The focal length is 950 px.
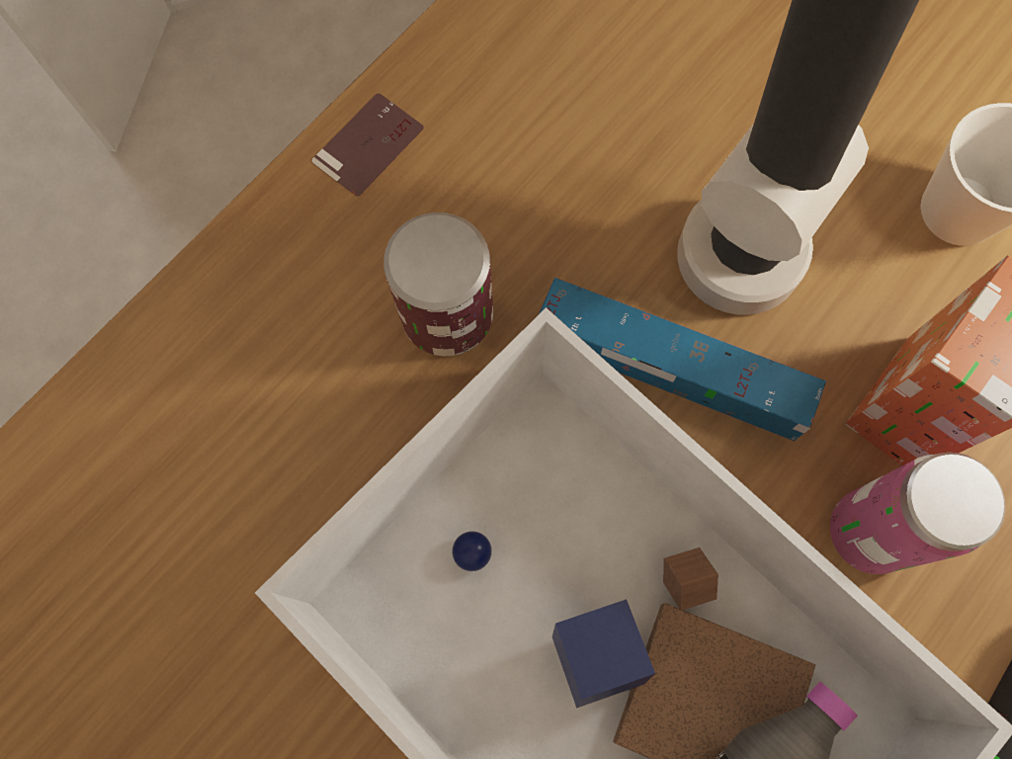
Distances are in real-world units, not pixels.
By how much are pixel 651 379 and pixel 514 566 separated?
17.7 cm

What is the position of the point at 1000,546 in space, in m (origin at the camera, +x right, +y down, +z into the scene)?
(0.368, 0.124, 0.706)

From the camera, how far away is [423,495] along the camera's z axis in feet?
2.35

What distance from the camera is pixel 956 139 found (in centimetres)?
72.8

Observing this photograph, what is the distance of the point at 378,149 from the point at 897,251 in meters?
0.44

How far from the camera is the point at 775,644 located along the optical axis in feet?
2.25

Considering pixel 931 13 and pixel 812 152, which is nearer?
pixel 812 152

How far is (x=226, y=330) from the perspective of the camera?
0.76 meters

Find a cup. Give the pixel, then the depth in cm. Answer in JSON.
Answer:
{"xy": [980, 171], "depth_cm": 77.7}

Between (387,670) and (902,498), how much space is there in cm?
36.9

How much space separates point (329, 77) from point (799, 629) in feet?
4.15

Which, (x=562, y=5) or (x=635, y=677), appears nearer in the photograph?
(x=635, y=677)

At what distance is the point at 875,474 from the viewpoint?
0.72 meters

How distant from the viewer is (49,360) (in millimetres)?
1473

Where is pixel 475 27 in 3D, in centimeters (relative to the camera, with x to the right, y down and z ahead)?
(-2.7, -31.2, 84.0)

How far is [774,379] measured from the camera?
2.294 ft

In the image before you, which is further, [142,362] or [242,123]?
[242,123]

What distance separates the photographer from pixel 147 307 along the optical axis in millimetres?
767
